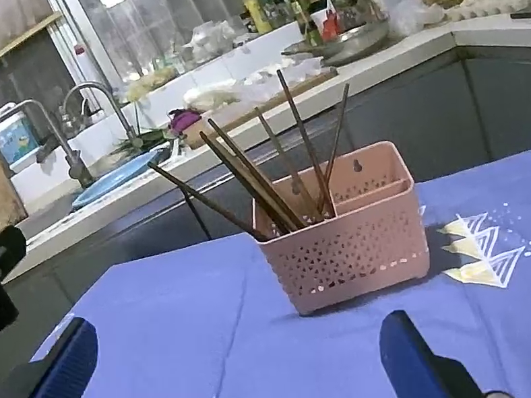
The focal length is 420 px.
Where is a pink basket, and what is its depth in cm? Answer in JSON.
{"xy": [375, 246], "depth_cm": 38.4}
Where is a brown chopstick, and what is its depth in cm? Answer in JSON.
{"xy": [247, 227], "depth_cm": 40.7}
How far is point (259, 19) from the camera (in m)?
1.302
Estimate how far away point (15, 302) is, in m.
0.929
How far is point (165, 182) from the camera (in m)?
0.876
